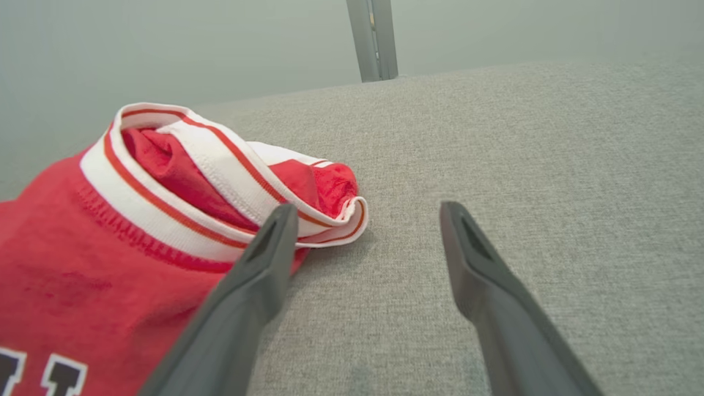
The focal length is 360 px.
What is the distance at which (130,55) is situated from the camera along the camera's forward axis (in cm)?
71.6

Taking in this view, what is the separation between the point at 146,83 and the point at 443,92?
2.247 ft

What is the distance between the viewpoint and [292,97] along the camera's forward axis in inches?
16.03

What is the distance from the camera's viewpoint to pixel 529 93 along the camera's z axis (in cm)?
30.1

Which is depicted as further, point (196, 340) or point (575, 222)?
point (575, 222)

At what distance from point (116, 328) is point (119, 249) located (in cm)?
2.7

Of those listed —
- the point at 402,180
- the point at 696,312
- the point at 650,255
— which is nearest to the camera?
the point at 696,312

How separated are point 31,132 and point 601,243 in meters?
1.15

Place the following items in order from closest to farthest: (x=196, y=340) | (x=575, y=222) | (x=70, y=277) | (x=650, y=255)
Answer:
(x=196, y=340), (x=70, y=277), (x=650, y=255), (x=575, y=222)

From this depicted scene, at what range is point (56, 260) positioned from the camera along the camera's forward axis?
12.0 centimetres

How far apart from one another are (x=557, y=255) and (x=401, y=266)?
0.247 ft

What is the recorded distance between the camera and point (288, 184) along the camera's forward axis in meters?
0.18

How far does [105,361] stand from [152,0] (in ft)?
2.38

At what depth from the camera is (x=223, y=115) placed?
38.9cm

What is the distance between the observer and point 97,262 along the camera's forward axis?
4.86 inches

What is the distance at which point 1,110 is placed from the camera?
825mm

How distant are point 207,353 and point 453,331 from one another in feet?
0.39

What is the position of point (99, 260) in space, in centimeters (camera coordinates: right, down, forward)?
(-8.7, 2.1, 12.4)

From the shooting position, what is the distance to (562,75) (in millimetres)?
323

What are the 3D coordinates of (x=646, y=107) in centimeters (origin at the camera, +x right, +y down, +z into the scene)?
(21.4, -6.5, 25.4)

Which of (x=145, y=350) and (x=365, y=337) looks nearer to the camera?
(x=145, y=350)

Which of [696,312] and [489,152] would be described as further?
[489,152]

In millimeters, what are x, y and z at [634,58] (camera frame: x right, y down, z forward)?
(269, -133, 331)
